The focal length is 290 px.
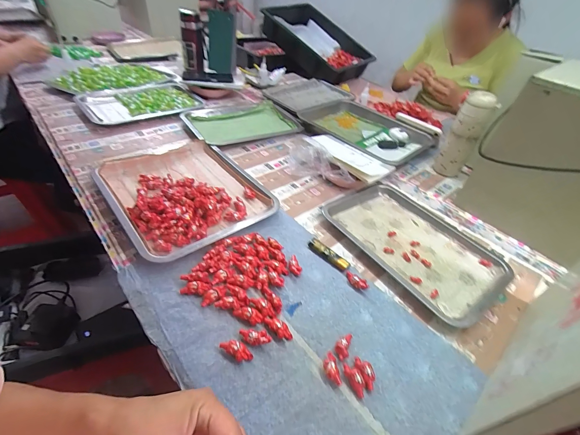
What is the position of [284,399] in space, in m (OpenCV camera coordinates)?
(-0.007, 0.210, 0.329)

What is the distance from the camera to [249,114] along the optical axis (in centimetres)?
88.4

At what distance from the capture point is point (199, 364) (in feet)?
1.132

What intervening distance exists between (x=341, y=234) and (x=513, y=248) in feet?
1.155

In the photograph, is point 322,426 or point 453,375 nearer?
point 322,426

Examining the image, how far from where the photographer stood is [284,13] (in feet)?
4.490

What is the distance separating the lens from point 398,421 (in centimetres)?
32.6

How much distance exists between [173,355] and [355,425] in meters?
0.228

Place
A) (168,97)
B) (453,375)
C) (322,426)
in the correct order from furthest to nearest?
(168,97) > (453,375) > (322,426)

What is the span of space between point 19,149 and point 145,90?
0.564m

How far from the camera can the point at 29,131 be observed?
1036 mm

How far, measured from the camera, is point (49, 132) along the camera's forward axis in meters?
0.693

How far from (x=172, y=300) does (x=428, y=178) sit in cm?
65.8

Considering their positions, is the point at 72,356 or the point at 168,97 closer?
the point at 72,356

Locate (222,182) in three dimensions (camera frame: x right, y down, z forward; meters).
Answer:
(-0.149, -0.077, 0.634)

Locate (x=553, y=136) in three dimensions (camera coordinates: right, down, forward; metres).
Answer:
(0.444, -0.137, 0.480)

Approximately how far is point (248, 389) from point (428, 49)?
1.288m

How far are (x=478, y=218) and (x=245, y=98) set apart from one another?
0.811 m

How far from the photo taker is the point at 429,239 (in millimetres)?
565

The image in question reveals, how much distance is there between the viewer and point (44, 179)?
1.096m

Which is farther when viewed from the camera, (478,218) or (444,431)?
(478,218)

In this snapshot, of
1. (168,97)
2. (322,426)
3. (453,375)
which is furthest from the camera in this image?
(168,97)

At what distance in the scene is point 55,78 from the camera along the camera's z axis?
3.154 ft
